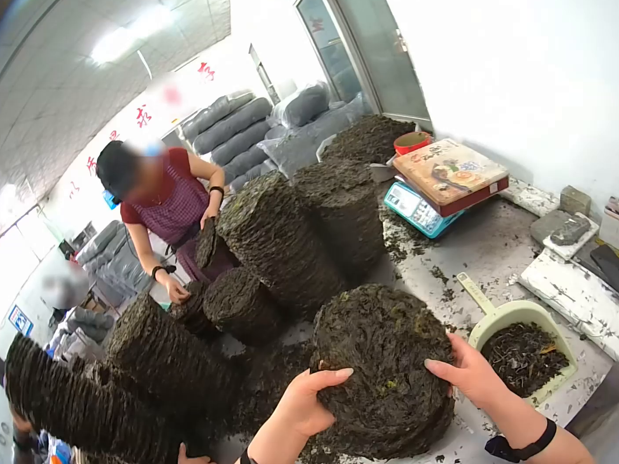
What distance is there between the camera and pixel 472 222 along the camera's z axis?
806mm

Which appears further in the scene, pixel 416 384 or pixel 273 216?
pixel 273 216

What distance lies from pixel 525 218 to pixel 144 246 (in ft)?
4.920

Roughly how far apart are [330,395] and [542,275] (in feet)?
2.028

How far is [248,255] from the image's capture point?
0.613m

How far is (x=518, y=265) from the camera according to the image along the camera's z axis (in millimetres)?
595

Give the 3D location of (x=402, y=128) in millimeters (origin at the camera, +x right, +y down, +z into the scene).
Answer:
(472, -559, 1303)

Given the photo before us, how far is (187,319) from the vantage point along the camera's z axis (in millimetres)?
853

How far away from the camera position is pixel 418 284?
0.732m

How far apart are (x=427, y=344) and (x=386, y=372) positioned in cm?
7.6

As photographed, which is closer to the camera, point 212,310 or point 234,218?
point 234,218

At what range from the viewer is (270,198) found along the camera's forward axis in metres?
0.559

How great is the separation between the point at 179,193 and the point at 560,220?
4.592 ft

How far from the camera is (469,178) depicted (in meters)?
0.719

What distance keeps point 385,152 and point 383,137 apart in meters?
0.099

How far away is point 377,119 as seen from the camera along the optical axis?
4.408ft

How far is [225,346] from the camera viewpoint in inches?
34.05

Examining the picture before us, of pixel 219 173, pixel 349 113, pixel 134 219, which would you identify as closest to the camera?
pixel 134 219

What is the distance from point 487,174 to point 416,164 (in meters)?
0.277

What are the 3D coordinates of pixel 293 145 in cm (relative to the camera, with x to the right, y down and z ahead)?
(-12.0, -58.7, 178.0)

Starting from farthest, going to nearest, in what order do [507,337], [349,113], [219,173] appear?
[349,113], [219,173], [507,337]

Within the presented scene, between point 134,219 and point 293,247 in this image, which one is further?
point 134,219

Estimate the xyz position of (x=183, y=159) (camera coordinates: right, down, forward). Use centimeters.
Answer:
(-56.1, -32.3, 107.0)
